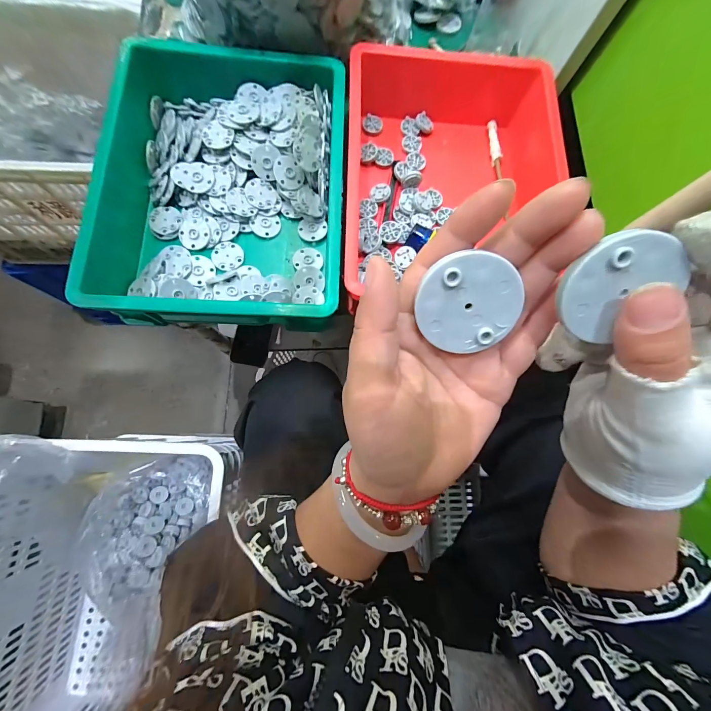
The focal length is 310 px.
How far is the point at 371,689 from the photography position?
16.8 cm

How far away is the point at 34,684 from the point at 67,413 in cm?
72.3

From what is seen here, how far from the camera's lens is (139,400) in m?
1.077

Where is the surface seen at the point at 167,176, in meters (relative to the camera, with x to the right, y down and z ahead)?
(-0.238, -0.226, 0.397)

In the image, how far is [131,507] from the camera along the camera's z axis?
1.891 feet

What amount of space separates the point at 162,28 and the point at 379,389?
69.7cm

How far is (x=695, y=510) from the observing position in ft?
0.990

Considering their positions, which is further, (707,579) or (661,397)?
(707,579)

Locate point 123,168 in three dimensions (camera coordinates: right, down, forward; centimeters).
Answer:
(-27.3, -22.0, 37.0)

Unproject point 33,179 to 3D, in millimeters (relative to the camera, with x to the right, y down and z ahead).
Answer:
(-521, -284, 507)

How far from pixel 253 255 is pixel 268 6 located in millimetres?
275

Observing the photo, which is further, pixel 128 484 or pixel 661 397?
pixel 128 484

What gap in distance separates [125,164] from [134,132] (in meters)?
0.052

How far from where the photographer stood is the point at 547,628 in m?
0.202

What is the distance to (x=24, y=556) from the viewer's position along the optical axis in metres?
0.547

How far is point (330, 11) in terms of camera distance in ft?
1.239

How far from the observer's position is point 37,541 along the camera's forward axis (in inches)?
22.28

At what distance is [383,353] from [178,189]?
1.419 feet

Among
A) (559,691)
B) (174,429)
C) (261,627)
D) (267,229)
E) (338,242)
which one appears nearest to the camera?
(559,691)

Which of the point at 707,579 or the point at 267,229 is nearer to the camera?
the point at 707,579

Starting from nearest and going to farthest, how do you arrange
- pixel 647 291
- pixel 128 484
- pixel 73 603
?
1. pixel 647 291
2. pixel 128 484
3. pixel 73 603

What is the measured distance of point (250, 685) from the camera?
183 mm

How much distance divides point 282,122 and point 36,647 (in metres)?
1.000
